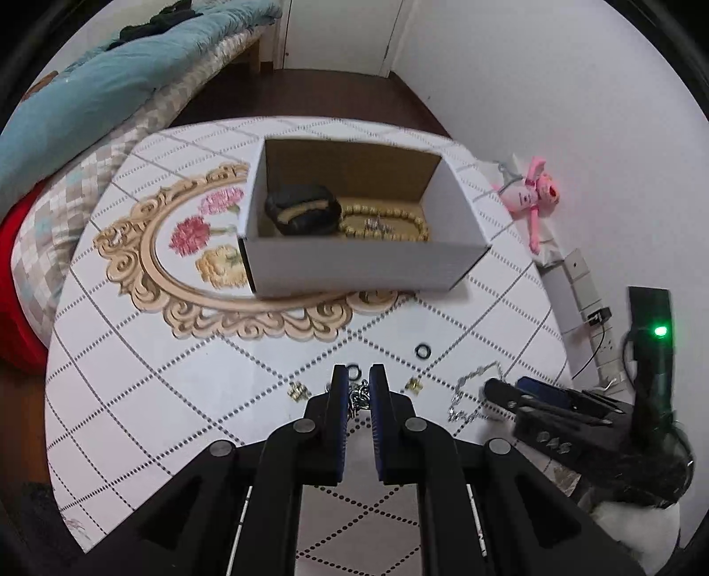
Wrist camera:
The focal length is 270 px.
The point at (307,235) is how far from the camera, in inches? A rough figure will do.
That's 9 inches.
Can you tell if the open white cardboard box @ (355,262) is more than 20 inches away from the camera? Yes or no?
No.
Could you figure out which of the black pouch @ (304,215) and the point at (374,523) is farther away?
The black pouch @ (304,215) is the farther one.
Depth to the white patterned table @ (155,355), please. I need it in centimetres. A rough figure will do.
The white patterned table @ (155,355) sits about 17 centimetres away.
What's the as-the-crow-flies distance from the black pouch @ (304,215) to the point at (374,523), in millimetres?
Just about 243 millimetres.
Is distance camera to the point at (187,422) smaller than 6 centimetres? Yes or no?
No.
